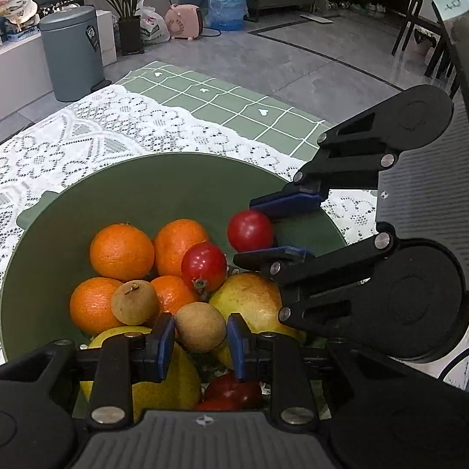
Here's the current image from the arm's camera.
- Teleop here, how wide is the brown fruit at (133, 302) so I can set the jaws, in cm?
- ~2.7 centimetres
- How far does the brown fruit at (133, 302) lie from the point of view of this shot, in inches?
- ~6.9 inches
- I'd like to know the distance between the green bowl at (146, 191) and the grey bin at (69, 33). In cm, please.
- ~121.3 centimetres
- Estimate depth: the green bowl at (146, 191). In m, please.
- ~0.226 metres
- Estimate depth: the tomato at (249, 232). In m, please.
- ~0.199 metres
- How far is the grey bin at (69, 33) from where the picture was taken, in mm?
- ~994 millimetres
